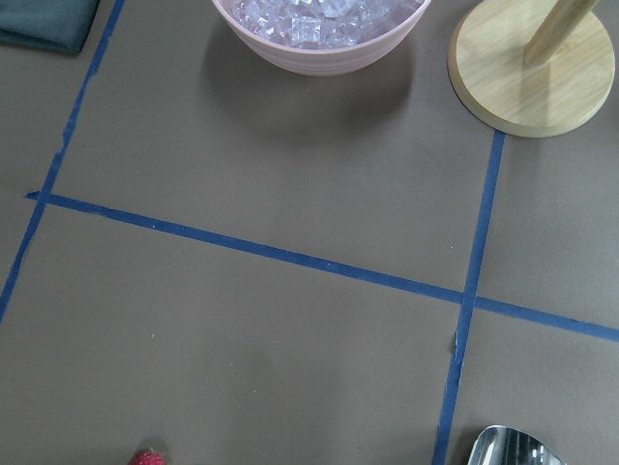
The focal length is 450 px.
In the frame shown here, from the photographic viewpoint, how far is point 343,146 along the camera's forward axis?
0.418 meters

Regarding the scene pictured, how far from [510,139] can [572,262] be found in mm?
121

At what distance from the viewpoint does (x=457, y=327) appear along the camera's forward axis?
0.380 metres

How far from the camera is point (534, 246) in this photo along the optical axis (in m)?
0.390

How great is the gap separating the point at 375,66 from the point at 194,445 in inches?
14.86

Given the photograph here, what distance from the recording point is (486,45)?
41.8cm

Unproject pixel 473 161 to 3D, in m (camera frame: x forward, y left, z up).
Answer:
(0.408, -0.149, 0.064)

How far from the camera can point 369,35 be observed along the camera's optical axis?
1.217 feet

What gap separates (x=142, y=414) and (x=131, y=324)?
0.076 m

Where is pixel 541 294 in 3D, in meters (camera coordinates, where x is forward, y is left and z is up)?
(0.382, -0.197, -0.054)

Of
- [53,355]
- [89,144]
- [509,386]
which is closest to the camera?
[509,386]

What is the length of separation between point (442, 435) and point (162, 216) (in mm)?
307

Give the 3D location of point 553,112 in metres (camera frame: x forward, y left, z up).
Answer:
(0.402, -0.219, 0.106)

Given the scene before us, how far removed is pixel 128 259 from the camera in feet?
1.332

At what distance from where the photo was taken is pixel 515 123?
40.3cm

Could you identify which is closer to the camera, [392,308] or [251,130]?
[392,308]

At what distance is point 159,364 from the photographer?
386 mm

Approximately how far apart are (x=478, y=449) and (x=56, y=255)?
0.399 meters

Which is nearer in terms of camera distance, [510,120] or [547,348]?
[547,348]

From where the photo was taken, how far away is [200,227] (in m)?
0.409

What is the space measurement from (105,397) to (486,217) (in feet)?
1.200

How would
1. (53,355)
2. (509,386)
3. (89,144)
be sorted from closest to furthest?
(509,386) < (53,355) < (89,144)

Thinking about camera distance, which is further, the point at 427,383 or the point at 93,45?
the point at 93,45
